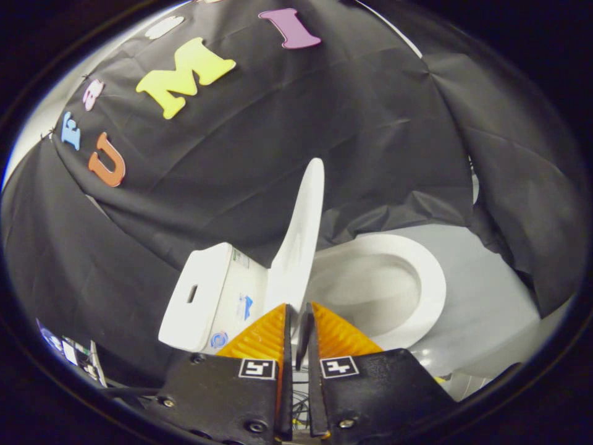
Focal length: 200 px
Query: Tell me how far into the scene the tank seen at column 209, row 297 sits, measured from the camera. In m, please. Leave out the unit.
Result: 0.418
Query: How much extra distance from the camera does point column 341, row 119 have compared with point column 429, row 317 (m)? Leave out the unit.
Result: 0.456
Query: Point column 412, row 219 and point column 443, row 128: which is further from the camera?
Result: point column 412, row 219
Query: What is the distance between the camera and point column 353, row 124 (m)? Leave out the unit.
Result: 0.753
